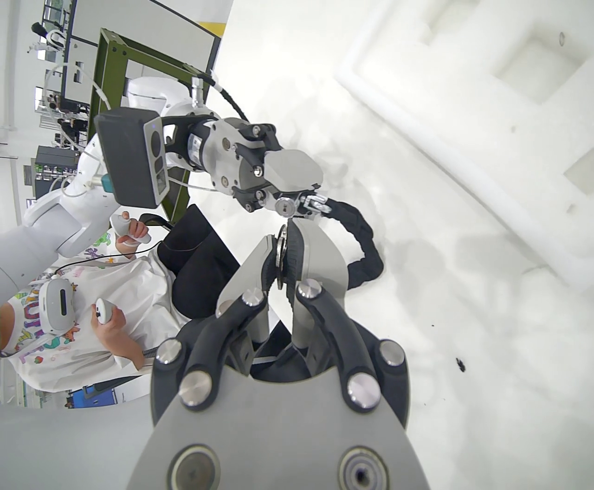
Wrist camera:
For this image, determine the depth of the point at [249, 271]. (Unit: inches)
Close to 4.1 inches.

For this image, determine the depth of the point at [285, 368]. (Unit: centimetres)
Estimated at 74.8 centimetres.

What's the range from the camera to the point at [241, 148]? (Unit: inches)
Its depth is about 7.7 inches.

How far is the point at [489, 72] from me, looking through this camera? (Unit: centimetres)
Roughly 16.1 centimetres.

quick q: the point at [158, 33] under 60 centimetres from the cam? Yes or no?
No.

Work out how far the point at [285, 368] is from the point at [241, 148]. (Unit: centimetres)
approx 76.2 centimetres

